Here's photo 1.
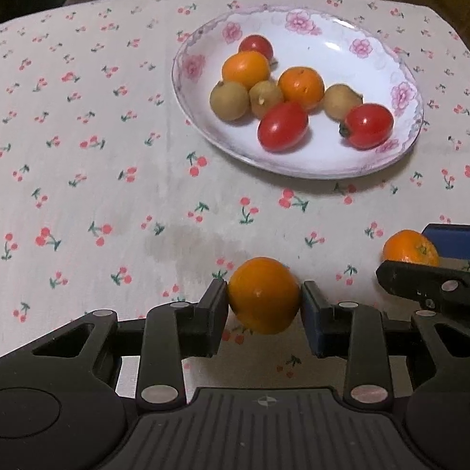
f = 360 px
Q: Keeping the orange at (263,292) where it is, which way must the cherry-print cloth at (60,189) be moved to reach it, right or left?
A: Right.
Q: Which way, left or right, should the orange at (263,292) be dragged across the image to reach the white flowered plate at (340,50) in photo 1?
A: Right.
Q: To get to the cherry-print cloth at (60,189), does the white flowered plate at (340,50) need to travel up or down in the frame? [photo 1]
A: Down.
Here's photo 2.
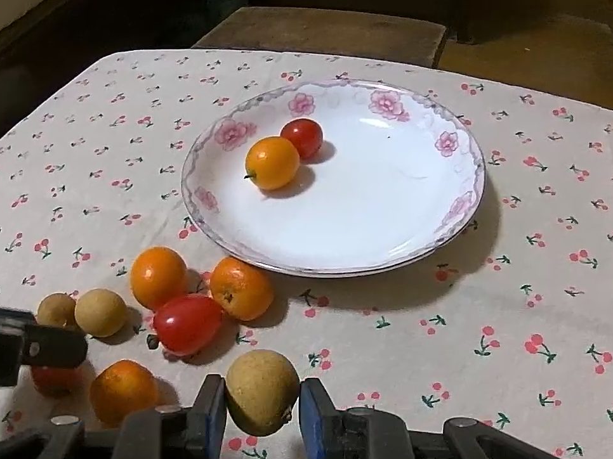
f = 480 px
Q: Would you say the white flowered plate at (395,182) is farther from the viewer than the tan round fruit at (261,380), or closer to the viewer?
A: Farther.
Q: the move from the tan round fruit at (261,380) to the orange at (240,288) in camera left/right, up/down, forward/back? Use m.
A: 0.010 meters left, 0.025 meters up, 0.101 meters forward.
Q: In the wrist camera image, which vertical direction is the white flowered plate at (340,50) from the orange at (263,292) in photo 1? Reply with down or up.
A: Up.
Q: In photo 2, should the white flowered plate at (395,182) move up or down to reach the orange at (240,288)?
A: Down.
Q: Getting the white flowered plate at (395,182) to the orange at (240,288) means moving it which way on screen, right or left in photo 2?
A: Left.
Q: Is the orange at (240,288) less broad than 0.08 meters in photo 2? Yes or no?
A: Yes.
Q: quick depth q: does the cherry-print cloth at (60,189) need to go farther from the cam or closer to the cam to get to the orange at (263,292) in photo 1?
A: Closer.
